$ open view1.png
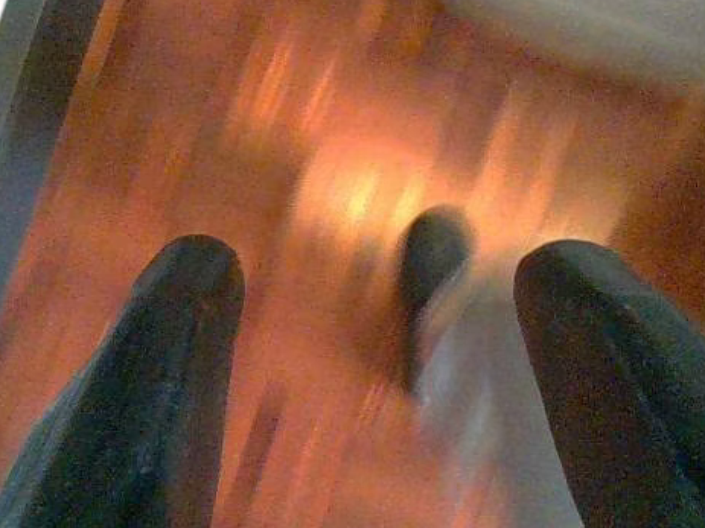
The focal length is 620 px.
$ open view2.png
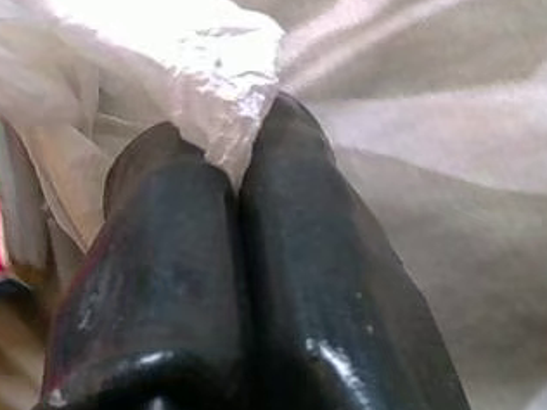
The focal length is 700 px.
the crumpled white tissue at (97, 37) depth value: 8 centimeters.
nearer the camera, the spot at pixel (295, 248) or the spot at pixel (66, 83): The spot at pixel (295, 248).
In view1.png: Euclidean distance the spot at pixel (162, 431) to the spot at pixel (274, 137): 62 centimeters.
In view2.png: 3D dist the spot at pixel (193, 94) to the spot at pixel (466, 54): 4 centimeters.
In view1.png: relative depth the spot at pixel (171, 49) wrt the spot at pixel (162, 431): 59 centimeters.
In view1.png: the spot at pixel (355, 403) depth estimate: 67 centimeters.
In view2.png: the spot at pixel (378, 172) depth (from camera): 10 centimeters.
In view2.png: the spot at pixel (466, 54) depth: 10 centimeters.
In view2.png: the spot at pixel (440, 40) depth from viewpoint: 10 centimeters.
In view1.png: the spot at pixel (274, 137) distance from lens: 66 centimeters.
